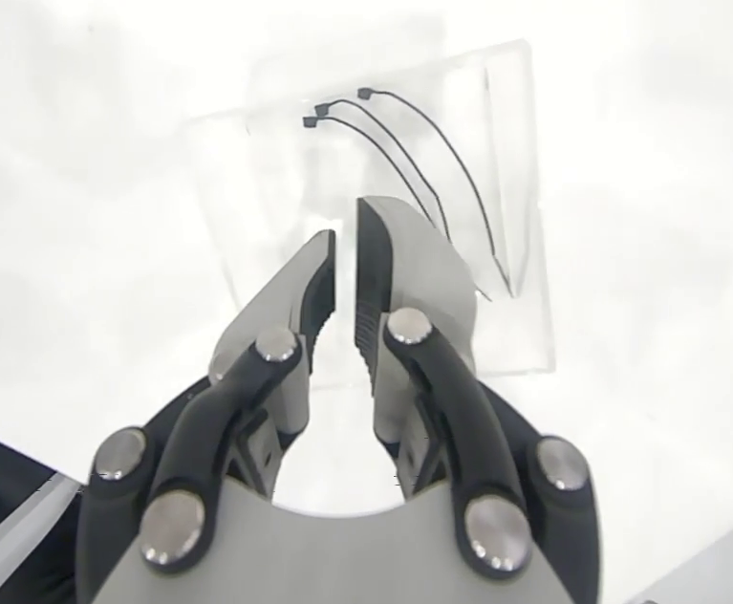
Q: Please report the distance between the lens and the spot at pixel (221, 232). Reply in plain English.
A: The depth of the spot at pixel (221, 232) is 167 mm.
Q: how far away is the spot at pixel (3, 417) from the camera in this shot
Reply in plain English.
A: Along the camera's viewing axis, the spot at pixel (3, 417) is 233 mm out.
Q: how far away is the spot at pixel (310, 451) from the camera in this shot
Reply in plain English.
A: From where the picture was taken, the spot at pixel (310, 451) is about 222 mm away.
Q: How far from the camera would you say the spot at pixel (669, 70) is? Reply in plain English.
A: Along the camera's viewing axis, the spot at pixel (669, 70) is 126 mm out.
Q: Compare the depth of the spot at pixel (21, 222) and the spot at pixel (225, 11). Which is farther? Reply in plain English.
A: In this photo, of the spot at pixel (21, 222) and the spot at pixel (225, 11), the more distant one is the spot at pixel (21, 222).
